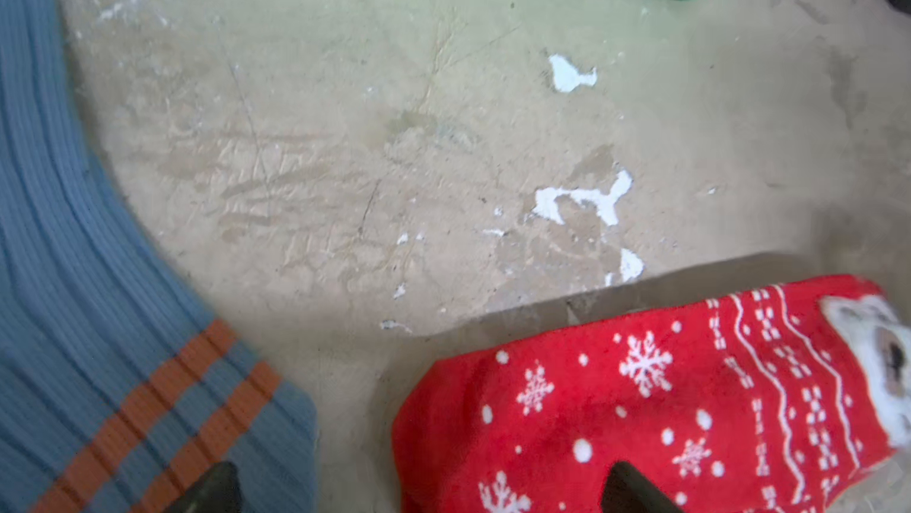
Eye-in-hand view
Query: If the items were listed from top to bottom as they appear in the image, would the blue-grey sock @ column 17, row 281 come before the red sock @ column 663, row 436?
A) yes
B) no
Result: A
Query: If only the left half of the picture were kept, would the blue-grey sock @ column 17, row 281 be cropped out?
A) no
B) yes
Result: A
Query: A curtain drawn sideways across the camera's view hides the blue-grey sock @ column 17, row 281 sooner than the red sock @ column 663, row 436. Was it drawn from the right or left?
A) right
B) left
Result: B
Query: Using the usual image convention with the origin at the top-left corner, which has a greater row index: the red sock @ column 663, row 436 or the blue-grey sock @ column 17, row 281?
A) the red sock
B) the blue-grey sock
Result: A
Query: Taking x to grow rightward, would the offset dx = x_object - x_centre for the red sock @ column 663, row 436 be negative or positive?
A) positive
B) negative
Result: A
